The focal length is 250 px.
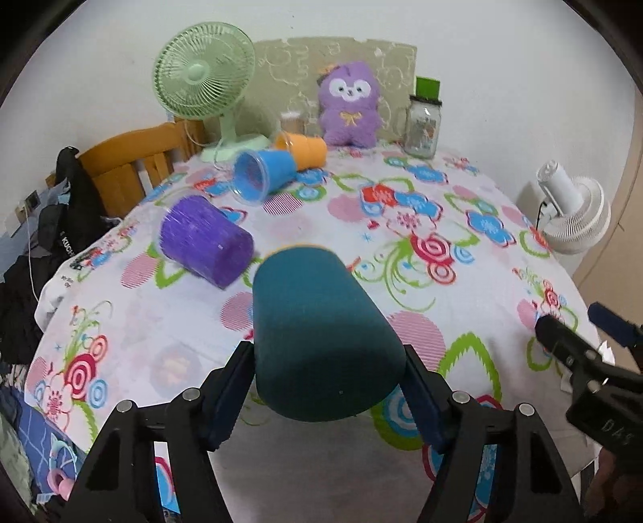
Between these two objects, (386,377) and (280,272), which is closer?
(386,377)

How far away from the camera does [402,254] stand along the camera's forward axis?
0.24m

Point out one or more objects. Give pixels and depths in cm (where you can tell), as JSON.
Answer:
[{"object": "green fan", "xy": [209, 77]}, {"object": "glass jar", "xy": [422, 129]}, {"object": "blue cup", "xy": [263, 177], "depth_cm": 27.7}, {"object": "purple cup", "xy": [205, 241], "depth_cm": 18.1}, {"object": "purple plush", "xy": [350, 111], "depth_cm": 44.1}, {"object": "orange cup", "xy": [304, 150], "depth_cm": 34.7}]

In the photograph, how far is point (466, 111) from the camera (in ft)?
1.54

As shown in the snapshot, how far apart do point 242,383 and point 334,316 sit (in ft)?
0.15

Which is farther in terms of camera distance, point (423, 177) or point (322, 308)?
point (423, 177)

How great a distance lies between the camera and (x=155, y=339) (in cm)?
17.3

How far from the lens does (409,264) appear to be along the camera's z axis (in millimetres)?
232

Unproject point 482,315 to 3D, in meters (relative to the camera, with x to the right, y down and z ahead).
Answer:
(0.141, 0.031, 0.188)

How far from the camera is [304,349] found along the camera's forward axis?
89 mm

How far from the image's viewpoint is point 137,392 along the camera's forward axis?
5.42 inches

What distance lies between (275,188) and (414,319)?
268mm

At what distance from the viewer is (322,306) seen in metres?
0.10

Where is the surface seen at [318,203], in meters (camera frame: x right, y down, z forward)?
(-0.007, -0.100, 0.311)

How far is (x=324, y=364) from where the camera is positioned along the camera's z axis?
0.09 m

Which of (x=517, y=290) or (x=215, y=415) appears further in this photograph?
(x=517, y=290)

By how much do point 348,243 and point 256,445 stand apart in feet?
0.66

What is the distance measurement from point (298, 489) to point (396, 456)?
0.06 m
